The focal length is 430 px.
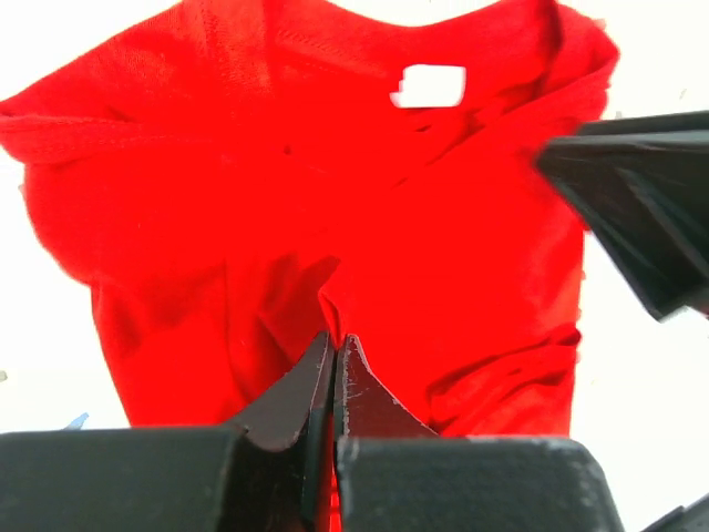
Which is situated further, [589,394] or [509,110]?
[589,394]

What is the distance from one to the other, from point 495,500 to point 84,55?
0.554 feet

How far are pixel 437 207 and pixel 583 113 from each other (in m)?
0.088

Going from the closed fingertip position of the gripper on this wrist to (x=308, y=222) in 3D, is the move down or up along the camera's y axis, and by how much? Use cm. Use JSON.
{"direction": "up", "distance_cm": 4.4}

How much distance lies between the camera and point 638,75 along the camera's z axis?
260 mm

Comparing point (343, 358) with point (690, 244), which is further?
point (690, 244)

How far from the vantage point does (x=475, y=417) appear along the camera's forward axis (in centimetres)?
25.5

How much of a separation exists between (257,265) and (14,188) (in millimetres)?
85

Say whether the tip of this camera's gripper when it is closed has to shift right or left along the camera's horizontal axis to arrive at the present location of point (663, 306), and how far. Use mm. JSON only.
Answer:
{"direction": "right", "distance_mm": 113}

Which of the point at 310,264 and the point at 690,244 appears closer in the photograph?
the point at 690,244

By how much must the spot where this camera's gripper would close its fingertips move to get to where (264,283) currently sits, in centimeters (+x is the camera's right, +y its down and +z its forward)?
(-3.2, -1.9, 3.0)

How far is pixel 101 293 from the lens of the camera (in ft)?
0.493

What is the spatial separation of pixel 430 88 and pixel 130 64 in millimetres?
114

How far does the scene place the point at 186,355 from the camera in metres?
0.169

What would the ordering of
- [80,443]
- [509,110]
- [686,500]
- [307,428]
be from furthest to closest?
[686,500] → [509,110] → [307,428] → [80,443]

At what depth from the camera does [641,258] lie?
0.522 ft

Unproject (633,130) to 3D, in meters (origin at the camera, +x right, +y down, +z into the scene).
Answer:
(0.109, -0.056, 0.172)

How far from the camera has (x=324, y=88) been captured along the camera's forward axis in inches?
6.87

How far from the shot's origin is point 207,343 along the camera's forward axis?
17.2 cm

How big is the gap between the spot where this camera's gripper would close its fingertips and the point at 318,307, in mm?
43

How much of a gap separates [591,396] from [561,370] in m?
0.087

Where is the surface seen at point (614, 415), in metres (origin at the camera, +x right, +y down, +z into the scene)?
(0.212, 0.122, 0.358)

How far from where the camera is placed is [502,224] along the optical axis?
0.223 metres

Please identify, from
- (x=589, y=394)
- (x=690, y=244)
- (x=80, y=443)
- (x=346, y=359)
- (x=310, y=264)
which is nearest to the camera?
(x=80, y=443)

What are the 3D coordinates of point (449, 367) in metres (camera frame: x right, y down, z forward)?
(0.049, 0.055, 0.241)

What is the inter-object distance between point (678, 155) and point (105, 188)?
0.186 metres

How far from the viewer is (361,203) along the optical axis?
0.633 feet
